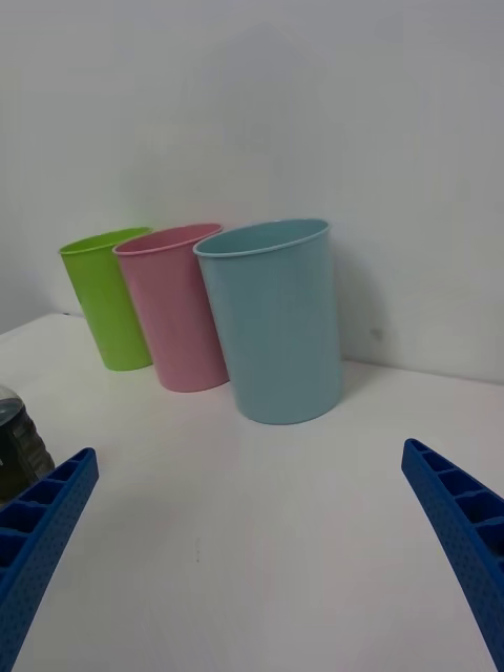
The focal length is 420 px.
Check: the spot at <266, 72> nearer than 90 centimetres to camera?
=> Yes.
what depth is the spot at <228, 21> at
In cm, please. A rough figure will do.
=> Around 51 centimetres.
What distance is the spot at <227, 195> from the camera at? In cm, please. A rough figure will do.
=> Around 63 centimetres.
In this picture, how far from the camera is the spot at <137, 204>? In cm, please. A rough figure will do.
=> Around 76 centimetres.
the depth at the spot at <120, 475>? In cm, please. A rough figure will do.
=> Around 48 centimetres.
